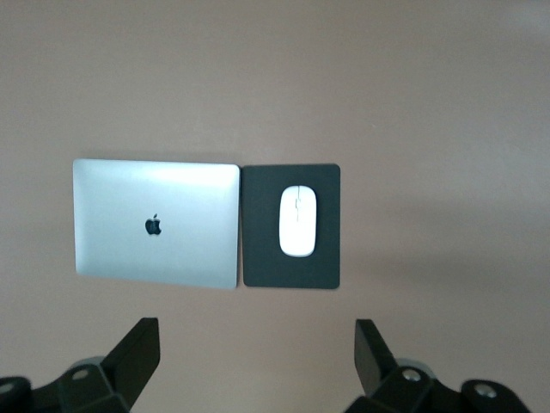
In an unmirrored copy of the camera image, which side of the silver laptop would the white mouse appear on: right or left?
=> right
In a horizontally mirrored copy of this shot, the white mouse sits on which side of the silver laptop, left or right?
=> left
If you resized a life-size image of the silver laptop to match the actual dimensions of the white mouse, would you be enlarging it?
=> no
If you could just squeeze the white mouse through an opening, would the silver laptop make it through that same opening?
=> no
